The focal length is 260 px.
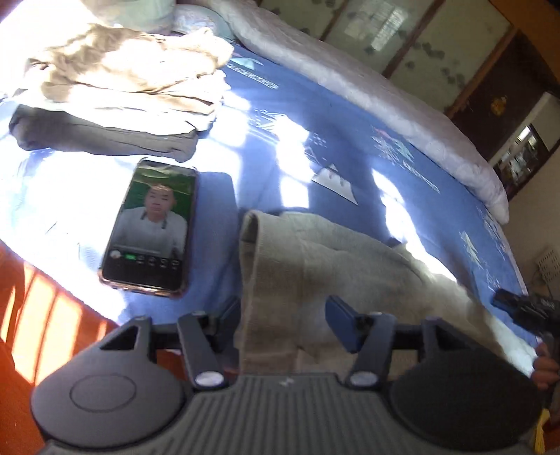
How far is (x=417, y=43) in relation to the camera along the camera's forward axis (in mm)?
1611

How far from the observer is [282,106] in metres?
0.570

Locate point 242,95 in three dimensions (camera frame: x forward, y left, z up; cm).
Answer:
(51.7, 10.0, 32.7)

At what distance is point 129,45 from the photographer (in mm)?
237

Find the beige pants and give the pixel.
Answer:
(315, 266)

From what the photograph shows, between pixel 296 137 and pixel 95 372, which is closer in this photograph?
pixel 95 372

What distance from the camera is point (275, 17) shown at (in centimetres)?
121.8

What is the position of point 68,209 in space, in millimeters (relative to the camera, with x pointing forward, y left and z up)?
(194, 222, 32)

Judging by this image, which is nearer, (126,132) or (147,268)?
(147,268)

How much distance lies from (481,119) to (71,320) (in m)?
3.268

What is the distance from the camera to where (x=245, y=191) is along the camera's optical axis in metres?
0.327

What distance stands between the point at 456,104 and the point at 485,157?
0.958m

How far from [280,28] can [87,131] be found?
1.380 meters

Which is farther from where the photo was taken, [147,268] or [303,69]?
[303,69]

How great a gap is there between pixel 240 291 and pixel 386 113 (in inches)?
37.81

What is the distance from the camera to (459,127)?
2.158 m

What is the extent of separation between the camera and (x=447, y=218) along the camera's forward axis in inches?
25.19

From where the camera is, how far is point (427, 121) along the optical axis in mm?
1088
